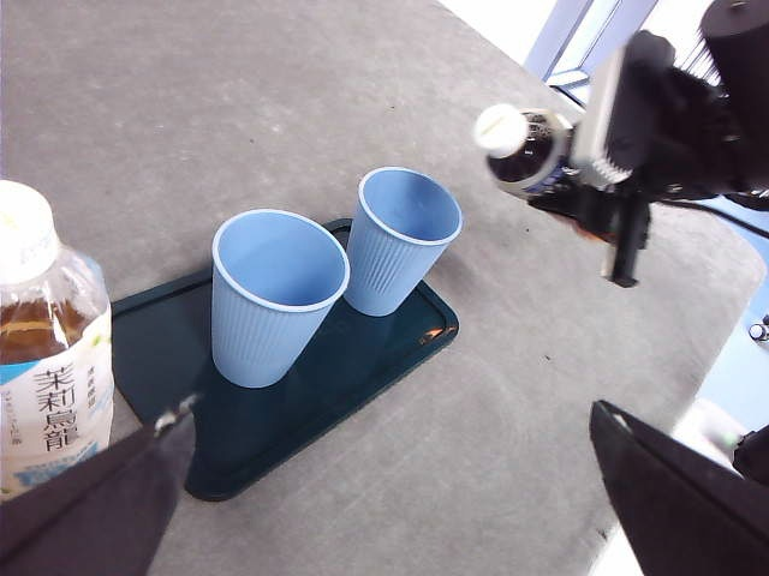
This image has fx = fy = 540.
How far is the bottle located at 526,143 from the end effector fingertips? Close to 273 mm.
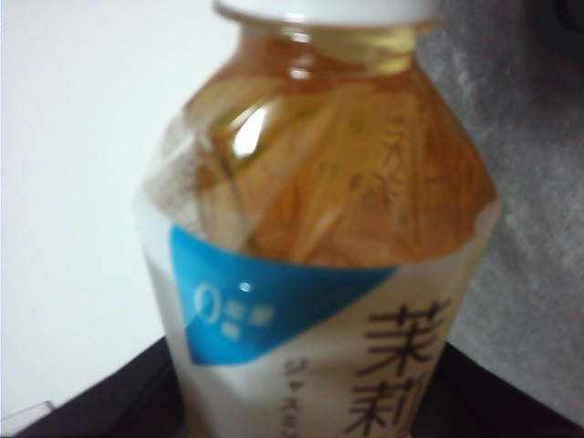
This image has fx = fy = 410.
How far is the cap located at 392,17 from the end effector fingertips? Close to 228 mm.
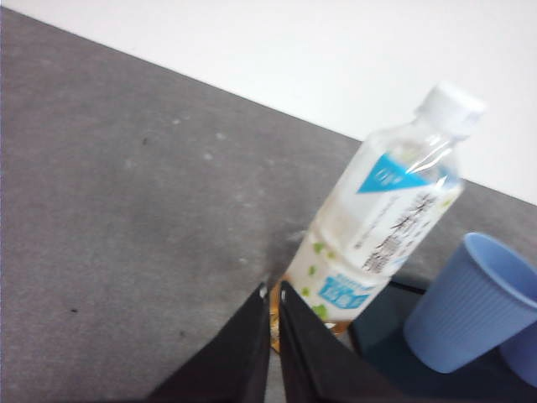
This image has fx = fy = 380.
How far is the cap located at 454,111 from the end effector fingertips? Close to 138 mm.
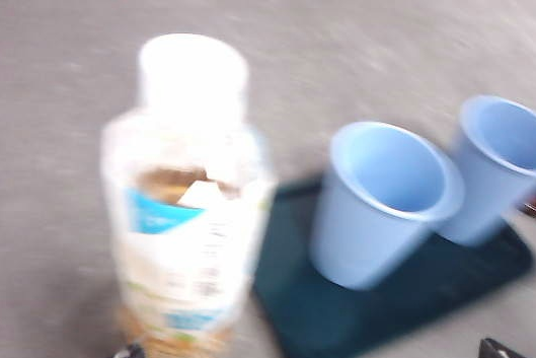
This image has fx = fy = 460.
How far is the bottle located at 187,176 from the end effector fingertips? Close to 80 mm.
